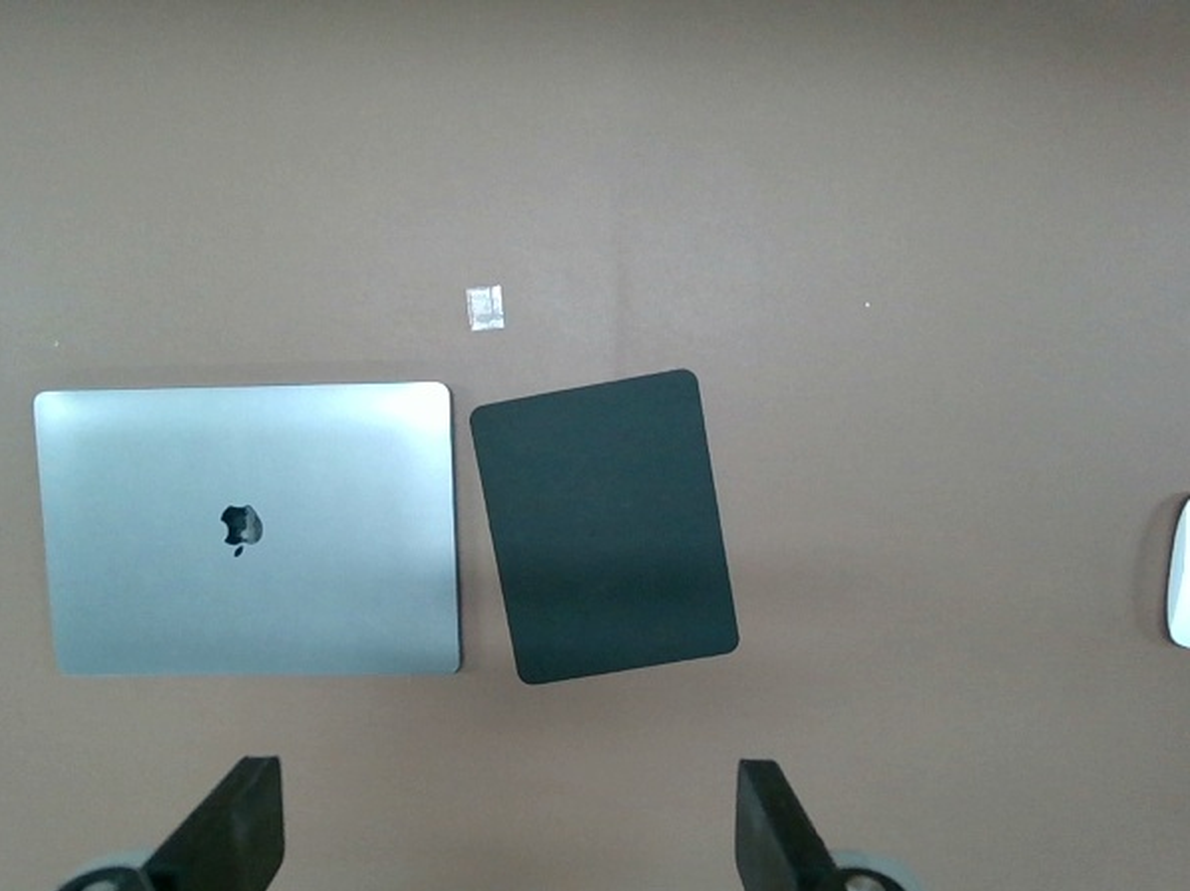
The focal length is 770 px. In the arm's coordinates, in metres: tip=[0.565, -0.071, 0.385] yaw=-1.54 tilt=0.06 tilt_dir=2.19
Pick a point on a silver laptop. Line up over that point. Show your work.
Silver laptop: pixel (237, 528)
Spot straight below the gripper: (574, 505)
Error right in the image ≈ -0.241 m
Error up in the image ≈ -0.012 m
Image right, in the arm's axes = (cos(yaw), sin(yaw)) = (cos(-1.54), sin(-1.54)) = (0.031, -1.000)
Image up, in the arm's axes = (-sin(yaw), cos(yaw)) = (1.000, 0.031)
Move = error right * image right + error up * image up = -0.241 * (0.031, -1.000) + (-0.012) * (1.000, 0.031) = (-0.019, 0.241) m
New position = tip + move = (0.565, -0.071) + (-0.019, 0.241) = (0.546, 0.170) m
Length of the move = sqrt((-0.019)^2 + 0.241^2) = 0.242 m
Lined up before moving (within 0.02 m)? 0.242 >= 0.02, so no
